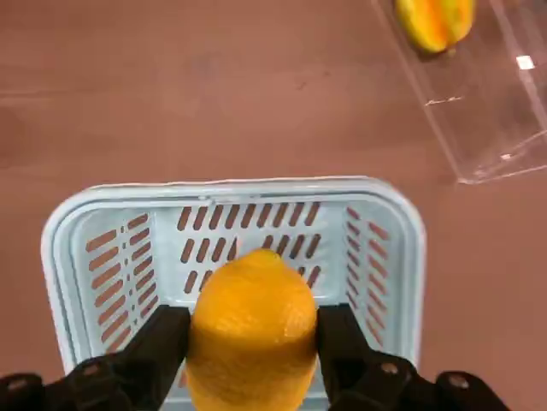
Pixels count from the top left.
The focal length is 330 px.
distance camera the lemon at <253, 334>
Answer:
I'd estimate 120 mm.
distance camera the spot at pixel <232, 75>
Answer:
I'd estimate 415 mm.
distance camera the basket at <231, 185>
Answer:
I'd estimate 266 mm.
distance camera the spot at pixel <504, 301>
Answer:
I'd estimate 484 mm.
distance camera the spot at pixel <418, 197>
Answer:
I'd estimate 449 mm.
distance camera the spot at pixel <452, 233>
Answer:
I'd estimate 461 mm.
